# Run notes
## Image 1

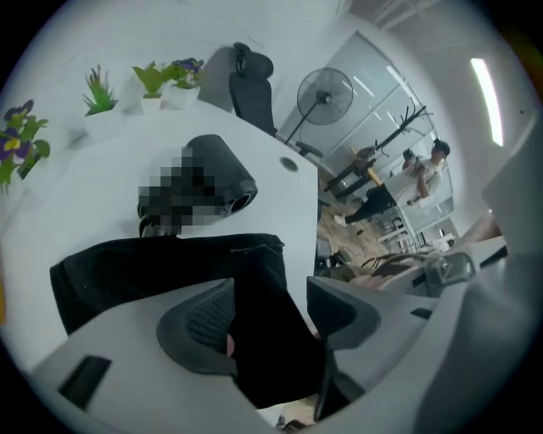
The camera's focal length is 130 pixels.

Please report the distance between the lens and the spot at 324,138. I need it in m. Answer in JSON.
{"result_m": 2.08}
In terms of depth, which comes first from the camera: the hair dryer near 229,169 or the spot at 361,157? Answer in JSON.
{"result": "hair dryer near 229,169"}
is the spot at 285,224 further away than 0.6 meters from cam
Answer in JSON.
{"result": false}
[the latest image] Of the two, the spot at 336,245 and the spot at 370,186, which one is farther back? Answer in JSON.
{"result": "spot at 370,186"}
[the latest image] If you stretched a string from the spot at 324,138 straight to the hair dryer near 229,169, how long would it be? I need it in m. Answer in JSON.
{"result_m": 2.61}
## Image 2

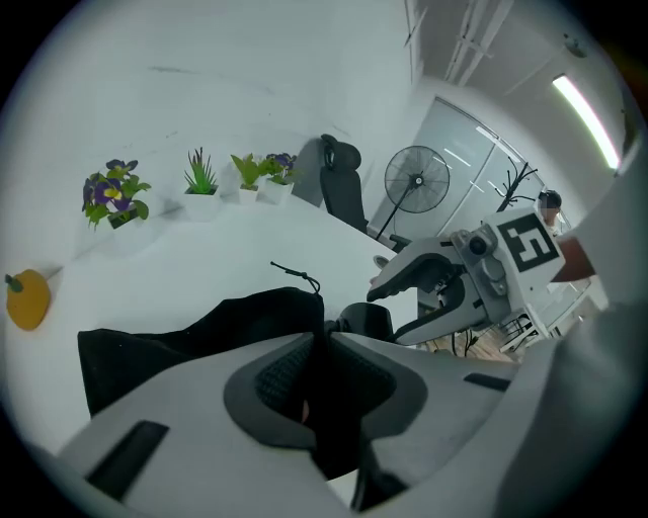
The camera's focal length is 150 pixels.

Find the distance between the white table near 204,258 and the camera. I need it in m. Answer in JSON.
{"result_m": 0.23}
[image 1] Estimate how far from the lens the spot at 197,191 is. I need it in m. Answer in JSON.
{"result_m": 0.15}
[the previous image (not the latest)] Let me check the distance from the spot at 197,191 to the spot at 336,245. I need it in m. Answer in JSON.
{"result_m": 1.69}
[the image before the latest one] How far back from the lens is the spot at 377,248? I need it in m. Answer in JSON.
{"result_m": 2.06}
